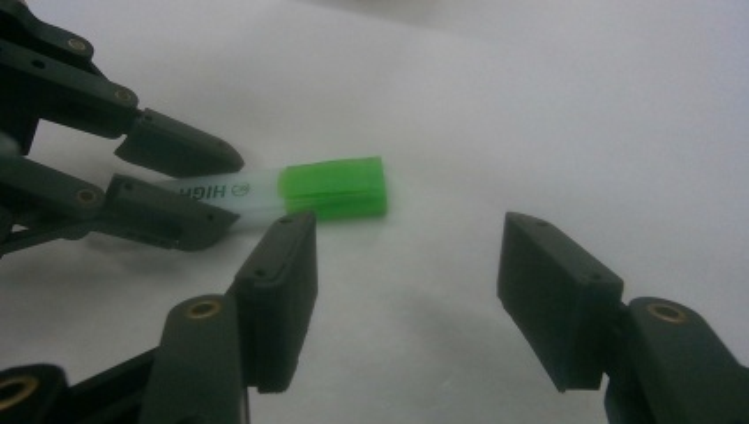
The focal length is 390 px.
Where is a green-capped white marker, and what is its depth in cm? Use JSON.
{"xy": [336, 188], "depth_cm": 15.0}
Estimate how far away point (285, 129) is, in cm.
19.1
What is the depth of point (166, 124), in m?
0.150
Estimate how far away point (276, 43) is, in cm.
23.1
